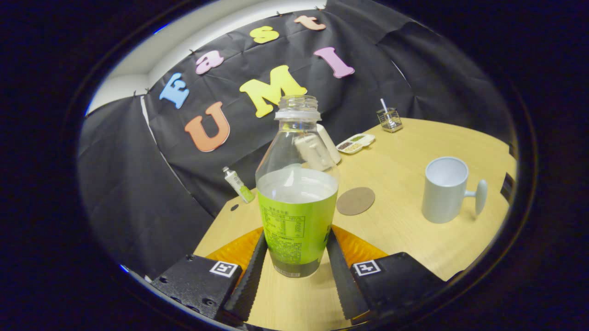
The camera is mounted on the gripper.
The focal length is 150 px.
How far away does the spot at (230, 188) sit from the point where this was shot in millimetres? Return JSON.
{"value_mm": 852}

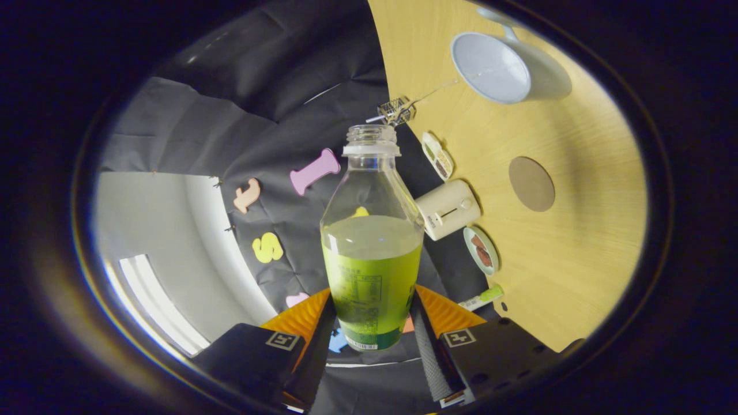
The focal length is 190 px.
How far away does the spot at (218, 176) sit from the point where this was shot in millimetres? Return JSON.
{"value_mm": 922}

